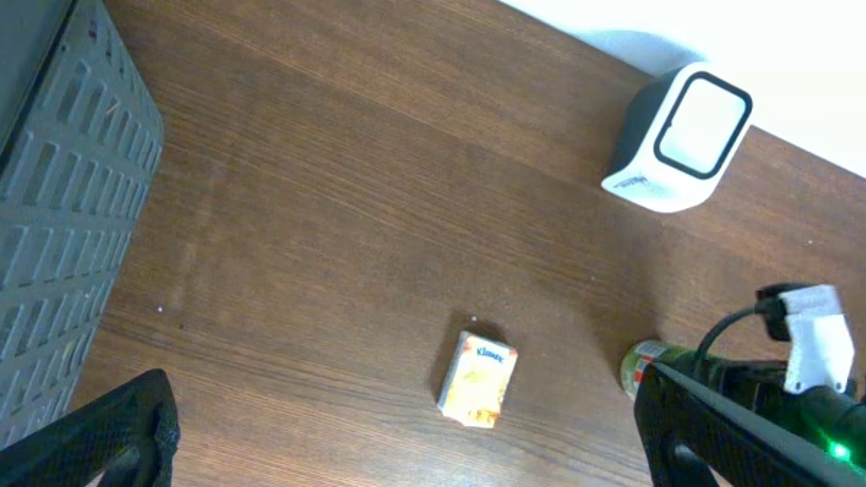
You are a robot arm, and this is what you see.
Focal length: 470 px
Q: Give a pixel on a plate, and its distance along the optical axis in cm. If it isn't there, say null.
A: null
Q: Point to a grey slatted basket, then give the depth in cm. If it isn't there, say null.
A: (32, 213), 19.3cm
